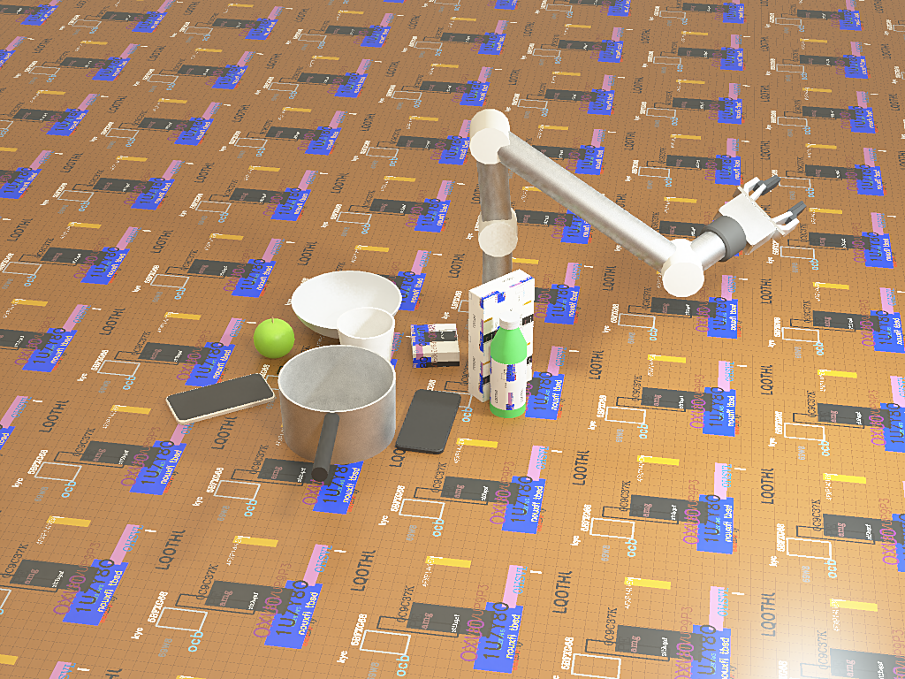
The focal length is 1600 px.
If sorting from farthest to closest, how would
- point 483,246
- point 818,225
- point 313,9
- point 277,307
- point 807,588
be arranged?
point 313,9, point 818,225, point 277,307, point 483,246, point 807,588

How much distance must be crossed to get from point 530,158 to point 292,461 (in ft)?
1.842

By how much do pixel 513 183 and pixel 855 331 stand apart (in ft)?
2.420

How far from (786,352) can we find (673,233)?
401 mm

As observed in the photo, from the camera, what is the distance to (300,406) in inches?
88.95

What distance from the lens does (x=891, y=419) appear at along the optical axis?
239.2 centimetres

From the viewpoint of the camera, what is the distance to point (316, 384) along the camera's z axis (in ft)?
7.909

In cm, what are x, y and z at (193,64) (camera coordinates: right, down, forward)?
(-56.1, -59.3, 346.6)

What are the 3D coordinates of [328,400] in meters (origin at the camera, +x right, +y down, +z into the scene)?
(-0.188, 0.092, 2.427)

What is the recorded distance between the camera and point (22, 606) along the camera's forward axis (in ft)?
6.749

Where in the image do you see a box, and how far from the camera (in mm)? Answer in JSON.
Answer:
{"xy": [487, 324], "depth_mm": 2355}

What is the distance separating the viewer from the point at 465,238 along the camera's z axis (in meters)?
2.842

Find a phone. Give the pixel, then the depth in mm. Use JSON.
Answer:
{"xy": [220, 399], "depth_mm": 2421}

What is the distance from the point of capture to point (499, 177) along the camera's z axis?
2399mm

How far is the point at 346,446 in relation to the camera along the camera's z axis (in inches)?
89.95

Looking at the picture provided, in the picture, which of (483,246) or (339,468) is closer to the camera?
(339,468)

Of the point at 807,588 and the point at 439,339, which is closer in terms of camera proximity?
the point at 807,588

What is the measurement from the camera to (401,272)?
9.003ft

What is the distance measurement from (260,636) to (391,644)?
0.165 metres
